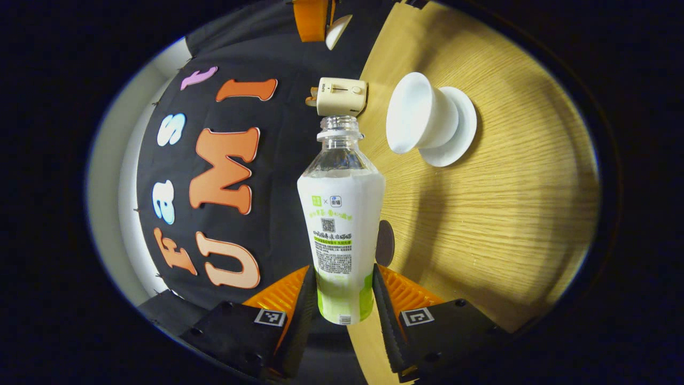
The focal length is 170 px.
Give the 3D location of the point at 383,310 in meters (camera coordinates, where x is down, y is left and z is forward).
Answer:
(0.077, -0.025, 0.077)

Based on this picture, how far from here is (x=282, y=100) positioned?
585 millimetres

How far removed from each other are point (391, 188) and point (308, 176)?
8.13 inches

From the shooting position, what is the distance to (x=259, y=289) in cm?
57.2

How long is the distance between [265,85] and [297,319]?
2.829ft

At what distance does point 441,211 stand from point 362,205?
10.3 centimetres

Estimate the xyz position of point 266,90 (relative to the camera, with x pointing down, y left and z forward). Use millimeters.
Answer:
(-520, 327, 564)

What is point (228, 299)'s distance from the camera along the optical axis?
0.546m

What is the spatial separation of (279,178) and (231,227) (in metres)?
0.295

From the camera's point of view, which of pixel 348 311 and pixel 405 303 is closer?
pixel 405 303

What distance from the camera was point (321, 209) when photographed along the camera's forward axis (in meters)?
0.096

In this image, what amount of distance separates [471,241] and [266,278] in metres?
0.723

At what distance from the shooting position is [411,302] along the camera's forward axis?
78 mm

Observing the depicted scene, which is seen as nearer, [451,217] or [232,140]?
[451,217]

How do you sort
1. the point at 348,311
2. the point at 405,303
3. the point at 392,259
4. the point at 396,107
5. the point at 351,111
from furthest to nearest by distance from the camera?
the point at 351,111 → the point at 392,259 → the point at 396,107 → the point at 348,311 → the point at 405,303

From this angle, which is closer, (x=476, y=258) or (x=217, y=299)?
(x=476, y=258)

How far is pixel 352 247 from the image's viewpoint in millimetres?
101

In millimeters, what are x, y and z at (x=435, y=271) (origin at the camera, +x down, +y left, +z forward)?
(88, -96, 140)

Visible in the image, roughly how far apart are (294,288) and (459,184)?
0.163m

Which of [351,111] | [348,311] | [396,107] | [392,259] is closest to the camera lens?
[348,311]

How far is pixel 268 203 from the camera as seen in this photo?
578 mm

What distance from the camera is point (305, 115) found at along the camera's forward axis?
23.83 inches

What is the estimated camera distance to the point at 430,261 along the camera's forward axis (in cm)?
15.1
